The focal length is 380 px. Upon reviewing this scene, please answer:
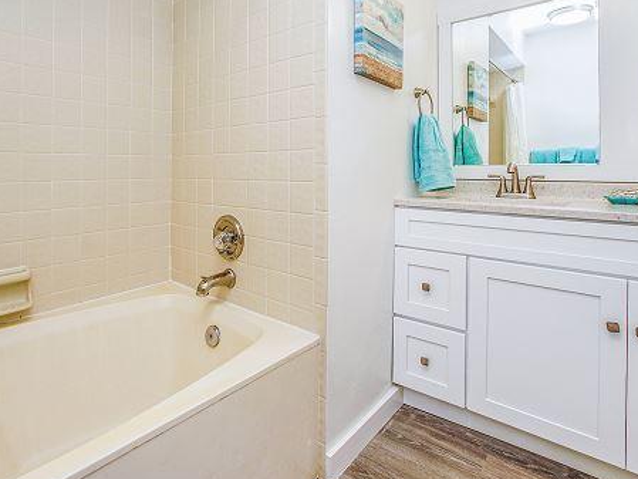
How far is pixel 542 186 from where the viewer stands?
6.16 ft

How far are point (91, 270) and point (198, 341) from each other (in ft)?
1.81

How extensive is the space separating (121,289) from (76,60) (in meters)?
0.99

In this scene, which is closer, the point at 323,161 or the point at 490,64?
the point at 323,161

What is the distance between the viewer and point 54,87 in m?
1.32

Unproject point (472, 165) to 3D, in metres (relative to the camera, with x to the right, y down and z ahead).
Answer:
(0.75, -0.38, 2.03)

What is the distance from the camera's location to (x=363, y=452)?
1.55 m

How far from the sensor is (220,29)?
1.50 m

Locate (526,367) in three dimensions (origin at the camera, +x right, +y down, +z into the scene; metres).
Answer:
(0.72, 0.44, 1.53)

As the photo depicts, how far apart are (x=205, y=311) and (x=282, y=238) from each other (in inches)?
19.6

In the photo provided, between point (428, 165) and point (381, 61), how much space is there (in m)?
0.54

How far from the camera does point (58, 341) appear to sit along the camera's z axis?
1.34 meters

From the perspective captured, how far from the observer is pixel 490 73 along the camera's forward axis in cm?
195

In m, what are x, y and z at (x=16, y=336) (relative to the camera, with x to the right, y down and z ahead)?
(-1.07, 0.34, 1.26)

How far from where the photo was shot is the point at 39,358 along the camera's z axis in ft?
4.21

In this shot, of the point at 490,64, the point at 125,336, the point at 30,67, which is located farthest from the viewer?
the point at 490,64

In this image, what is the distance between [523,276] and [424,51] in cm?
112

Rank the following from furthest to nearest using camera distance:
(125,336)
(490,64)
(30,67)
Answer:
(490,64) → (125,336) → (30,67)

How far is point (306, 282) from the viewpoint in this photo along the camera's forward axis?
1.36 meters

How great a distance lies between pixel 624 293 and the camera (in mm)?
1341

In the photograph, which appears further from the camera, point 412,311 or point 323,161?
point 412,311

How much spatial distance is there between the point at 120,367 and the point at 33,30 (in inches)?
52.3
